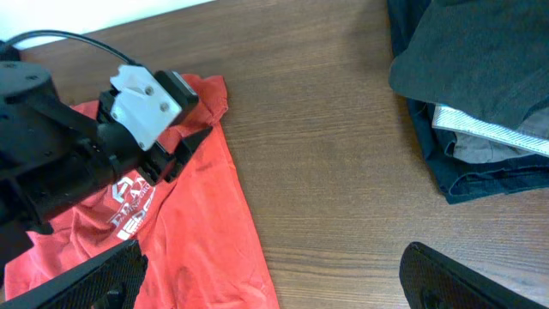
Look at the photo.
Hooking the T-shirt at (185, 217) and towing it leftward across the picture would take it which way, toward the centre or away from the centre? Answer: away from the centre
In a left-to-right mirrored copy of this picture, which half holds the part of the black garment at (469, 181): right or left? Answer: left
